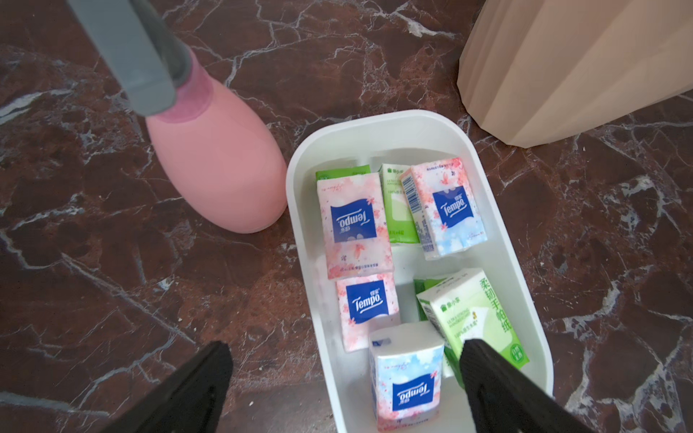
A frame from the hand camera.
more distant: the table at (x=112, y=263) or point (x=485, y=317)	the table at (x=112, y=263)
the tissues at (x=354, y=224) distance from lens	19.0 centimetres
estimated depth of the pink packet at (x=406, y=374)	17.7 centimetres
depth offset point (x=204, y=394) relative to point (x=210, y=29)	-20.0 centimetres
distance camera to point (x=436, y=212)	20.1 centimetres
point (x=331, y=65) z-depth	28.9 centimetres
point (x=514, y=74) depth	21.7 centimetres
